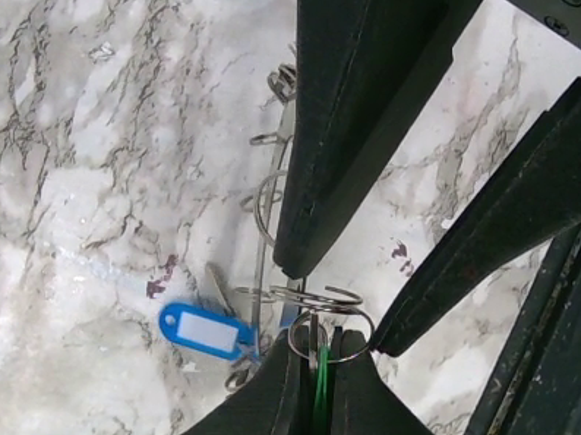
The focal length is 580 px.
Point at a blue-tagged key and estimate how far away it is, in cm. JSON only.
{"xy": [189, 325], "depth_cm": 29.3}
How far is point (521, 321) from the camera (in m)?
0.368
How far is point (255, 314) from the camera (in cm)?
30.9
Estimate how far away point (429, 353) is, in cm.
34.9
